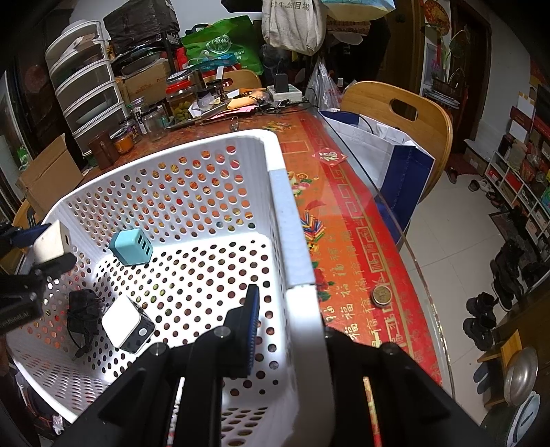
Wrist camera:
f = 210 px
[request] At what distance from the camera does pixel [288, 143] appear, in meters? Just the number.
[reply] 0.396
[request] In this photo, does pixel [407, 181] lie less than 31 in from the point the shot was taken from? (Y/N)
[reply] Y
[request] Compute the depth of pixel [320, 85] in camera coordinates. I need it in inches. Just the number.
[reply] 25.8
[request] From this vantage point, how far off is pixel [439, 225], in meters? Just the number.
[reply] 1.145
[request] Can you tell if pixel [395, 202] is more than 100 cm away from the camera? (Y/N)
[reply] N
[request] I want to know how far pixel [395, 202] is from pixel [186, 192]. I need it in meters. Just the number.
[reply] 0.506
